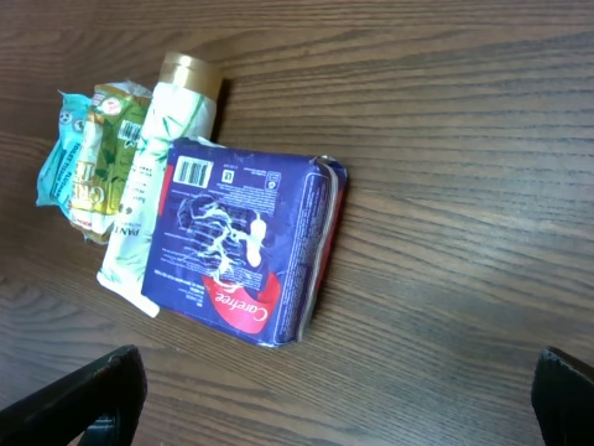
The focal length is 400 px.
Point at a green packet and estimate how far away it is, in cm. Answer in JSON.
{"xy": [121, 99], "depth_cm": 32.7}
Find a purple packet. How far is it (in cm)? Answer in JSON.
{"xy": [248, 202], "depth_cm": 25.8}
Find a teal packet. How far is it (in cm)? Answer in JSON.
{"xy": [56, 177], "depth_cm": 38.3}
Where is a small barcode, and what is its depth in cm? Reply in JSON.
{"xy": [193, 169], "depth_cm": 27.7}
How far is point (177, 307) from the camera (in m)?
0.277
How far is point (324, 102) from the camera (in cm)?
31.0
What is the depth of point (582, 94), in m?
0.240
